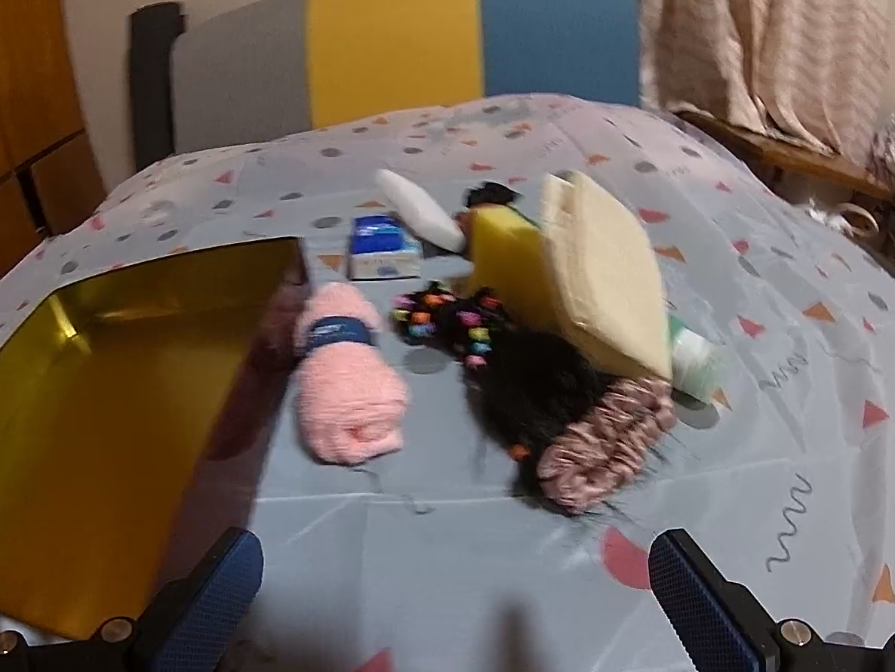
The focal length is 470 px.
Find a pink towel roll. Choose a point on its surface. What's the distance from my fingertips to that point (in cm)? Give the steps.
Where the fingertips would meet: pixel (458, 522), depth ~ 12.9 cm
Pink towel roll: pixel (347, 389), depth ~ 21.4 cm
Ahead = object depth - fingertip depth = 21.4 - 12.9 = 8.5 cm
Right of the fingertips ~ -5.1 cm
Down from the fingertips ~ -3.9 cm
Straight-line distance = sqrt(ahead**2 + right**2 + down**2) = sqrt(8.5**2 + (-5.1)**2 + (-3.9)**2) = 10.7 cm
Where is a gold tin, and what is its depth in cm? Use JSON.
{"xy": [81, 396], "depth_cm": 26.6}
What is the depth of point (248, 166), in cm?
58.8
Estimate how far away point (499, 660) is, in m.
0.156
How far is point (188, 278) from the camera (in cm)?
31.0
